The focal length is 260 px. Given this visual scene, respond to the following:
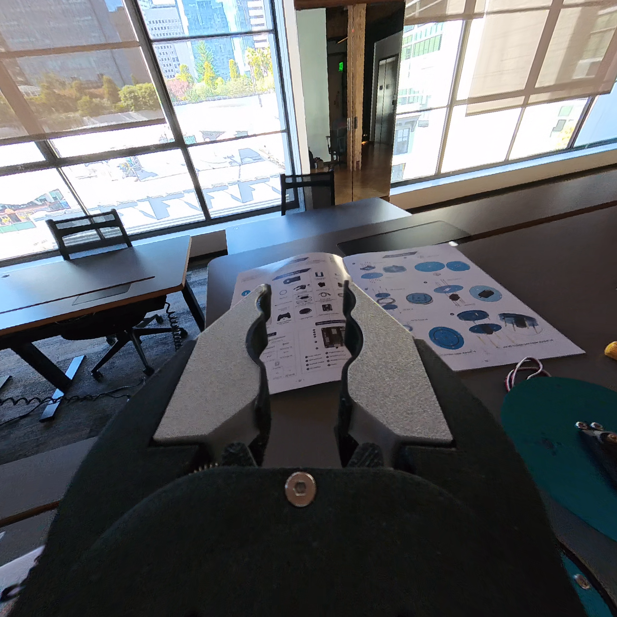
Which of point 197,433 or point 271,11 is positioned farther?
point 271,11

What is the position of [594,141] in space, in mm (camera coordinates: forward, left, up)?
(4252, -4706, 2748)

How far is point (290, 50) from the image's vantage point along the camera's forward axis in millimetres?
2297

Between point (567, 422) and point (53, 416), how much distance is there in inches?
95.81

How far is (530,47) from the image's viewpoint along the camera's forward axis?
3.12 meters

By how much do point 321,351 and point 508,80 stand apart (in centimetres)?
474.9

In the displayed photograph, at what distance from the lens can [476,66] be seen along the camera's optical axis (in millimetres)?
2974

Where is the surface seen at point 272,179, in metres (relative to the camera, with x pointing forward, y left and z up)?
(3.272, 0.457, 1.635)

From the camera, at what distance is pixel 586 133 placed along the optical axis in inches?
162.11

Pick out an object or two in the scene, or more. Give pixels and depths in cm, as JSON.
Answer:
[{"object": "open printed booklet", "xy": [400, 310], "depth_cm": 36.3}]

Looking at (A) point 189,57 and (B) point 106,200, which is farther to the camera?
(B) point 106,200

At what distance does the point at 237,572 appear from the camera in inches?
1.60

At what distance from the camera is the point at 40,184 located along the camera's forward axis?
2.65 metres

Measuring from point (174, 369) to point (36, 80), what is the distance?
3734mm

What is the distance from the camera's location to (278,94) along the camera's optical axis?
9.167ft

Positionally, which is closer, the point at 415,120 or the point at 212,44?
the point at 212,44

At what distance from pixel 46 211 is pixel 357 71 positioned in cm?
346.0

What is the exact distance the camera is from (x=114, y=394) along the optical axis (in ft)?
5.76
